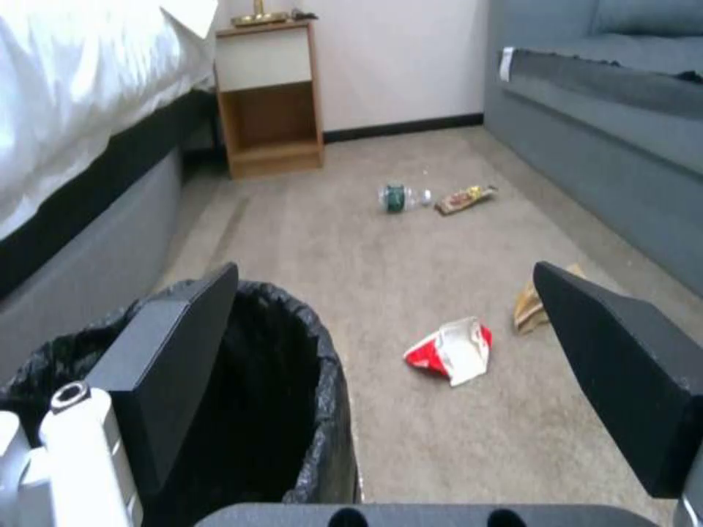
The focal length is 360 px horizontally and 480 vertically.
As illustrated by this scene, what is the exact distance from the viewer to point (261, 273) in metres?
0.96

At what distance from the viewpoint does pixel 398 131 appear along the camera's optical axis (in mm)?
1856

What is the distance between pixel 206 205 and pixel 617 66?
4.305 ft

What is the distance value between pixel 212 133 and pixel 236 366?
1601 mm

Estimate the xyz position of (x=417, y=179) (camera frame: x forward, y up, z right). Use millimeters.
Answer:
(1367, 254, 241)

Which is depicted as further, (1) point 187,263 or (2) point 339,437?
(1) point 187,263

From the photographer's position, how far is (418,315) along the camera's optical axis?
76.8 centimetres

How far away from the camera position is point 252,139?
1757 millimetres

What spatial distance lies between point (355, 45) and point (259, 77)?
0.53 m

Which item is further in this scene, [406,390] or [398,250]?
[398,250]

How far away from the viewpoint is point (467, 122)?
1.86 meters

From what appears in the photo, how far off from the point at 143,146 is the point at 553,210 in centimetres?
119.2

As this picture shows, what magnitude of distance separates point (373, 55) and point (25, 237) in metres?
1.50

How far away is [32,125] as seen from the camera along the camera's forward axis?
0.55 metres

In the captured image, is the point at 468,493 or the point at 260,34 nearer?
the point at 468,493

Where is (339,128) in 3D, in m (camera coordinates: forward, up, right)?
(1.831, 0.536, -0.071)

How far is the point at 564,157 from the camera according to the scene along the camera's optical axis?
1132mm

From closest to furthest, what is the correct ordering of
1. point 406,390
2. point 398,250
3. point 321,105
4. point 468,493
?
point 468,493
point 406,390
point 398,250
point 321,105

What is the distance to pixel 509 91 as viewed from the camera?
1464mm

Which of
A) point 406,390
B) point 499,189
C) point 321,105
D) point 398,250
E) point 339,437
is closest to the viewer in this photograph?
point 339,437

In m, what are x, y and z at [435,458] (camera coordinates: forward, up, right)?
(0.521, -0.207, 0.119)

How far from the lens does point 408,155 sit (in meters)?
1.59

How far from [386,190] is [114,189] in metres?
0.73
